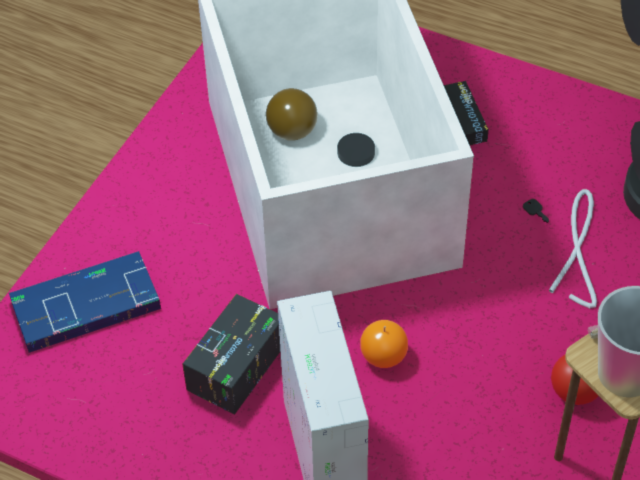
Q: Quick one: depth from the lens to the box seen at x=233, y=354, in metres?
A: 1.79
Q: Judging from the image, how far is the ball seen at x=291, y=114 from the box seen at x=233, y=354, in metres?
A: 0.40
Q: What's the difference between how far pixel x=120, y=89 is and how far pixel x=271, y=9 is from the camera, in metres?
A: 1.27
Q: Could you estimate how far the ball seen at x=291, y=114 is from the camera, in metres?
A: 2.03
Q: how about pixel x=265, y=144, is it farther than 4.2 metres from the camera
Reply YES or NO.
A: NO
